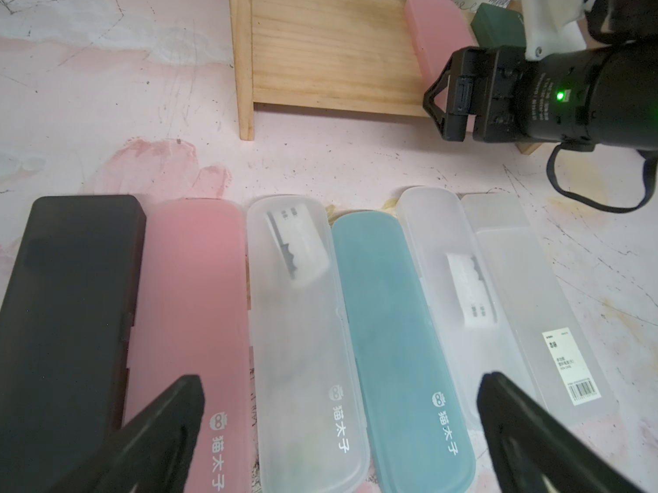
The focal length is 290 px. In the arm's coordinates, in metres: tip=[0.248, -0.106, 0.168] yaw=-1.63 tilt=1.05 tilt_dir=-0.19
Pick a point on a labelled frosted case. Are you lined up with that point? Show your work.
Labelled frosted case: pixel (309, 406)
Spot straight below the gripper: (299, 407)
Gap right in the picture ≈ 0.008 m
Gap up in the picture ≈ 0.001 m
Picture right, in the arm's axes = (cos(yaw), sin(yaw)) = (cos(-1.63), sin(-1.63)) = (-0.059, -0.998)
Picture up, in the arm's axes = (-sin(yaw), cos(yaw)) = (0.998, -0.059)
Move = gap right × picture right + gap up × picture up = 0.008 × (-0.059, -0.998) + 0.001 × (0.998, -0.059) = (0.001, -0.008) m
New position = tip + move = (0.248, -0.106) + (0.001, -0.008) = (0.249, -0.114) m
Length of the move = √(0.001² + (-0.008)²) = 0.008 m
Lined up (within 0.02 m)? 0.008 < 0.02, so yes
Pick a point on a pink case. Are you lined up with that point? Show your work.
Pink case: pixel (190, 321)
Spot straight below the gripper: (299, 407)
Gap right in the picture ≈ -0.083 m
Gap up in the picture ≈ 0.051 m
Picture right, in the arm's axes = (cos(yaw), sin(yaw)) = (cos(-1.63), sin(-1.63)) = (-0.059, -0.998)
Picture up, in the arm's axes = (-sin(yaw), cos(yaw)) = (0.998, -0.059)
Move = gap right × picture right + gap up × picture up = -0.083 × (-0.059, -0.998) + 0.051 × (0.998, -0.059) = (0.056, 0.080) m
New position = tip + move = (0.248, -0.106) + (0.056, 0.080) = (0.304, -0.026) m
Length of the move = √(0.056² + 0.080²) = 0.098 m
Lined up (within 0.02 m)? 0.098 ≥ 0.02, so no
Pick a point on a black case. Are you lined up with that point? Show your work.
Black case: pixel (47, 404)
Spot straight below the gripper: (299, 407)
Gap right in the picture ≈ -0.150 m
Gap up in the picture ≈ 0.000 m
Picture right, in the arm's axes = (cos(yaw), sin(yaw)) = (cos(-1.63), sin(-1.63)) = (-0.059, -0.998)
Picture up, in the arm's axes = (-sin(yaw), cos(yaw)) = (0.998, -0.059)
Move = gap right × picture right + gap up × picture up = -0.150 × (-0.059, -0.998) + 0.000 × (0.998, -0.059) = (0.009, 0.150) m
New position = tip + move = (0.248, -0.106) + (0.009, 0.150) = (0.257, 0.044) m
Length of the move = √(0.009² + 0.150²) = 0.150 m
Lined up (within 0.02 m)? 0.150 ≥ 0.02, so no
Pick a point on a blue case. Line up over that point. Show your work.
Blue case: pixel (423, 453)
Spot straight below the gripper: (299, 407)
Gap right in the picture ≈ 0.092 m
Gap up in the picture ≈ -0.026 m
Picture right, in the arm's axes = (cos(yaw), sin(yaw)) = (cos(-1.63), sin(-1.63)) = (-0.059, -0.998)
Picture up, in the arm's axes = (-sin(yaw), cos(yaw)) = (0.998, -0.059)
Move = gap right × picture right + gap up × picture up = 0.092 × (-0.059, -0.998) + (-0.026) × (0.998, -0.059) = (-0.031, -0.090) m
New position = tip + move = (0.248, -0.106) + (-0.031, -0.090) = (0.217, -0.196) m
Length of the move = √((-0.031)² + (-0.090)²) = 0.095 m
Lined up before the move (within 0.02 m)? 0.095 ≥ 0.02, so no
